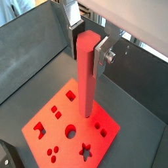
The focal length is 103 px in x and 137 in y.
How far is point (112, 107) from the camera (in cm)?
40.9
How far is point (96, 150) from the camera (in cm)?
29.5
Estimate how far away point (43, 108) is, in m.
0.366
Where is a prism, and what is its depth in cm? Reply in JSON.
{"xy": [86, 73], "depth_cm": 13.8}
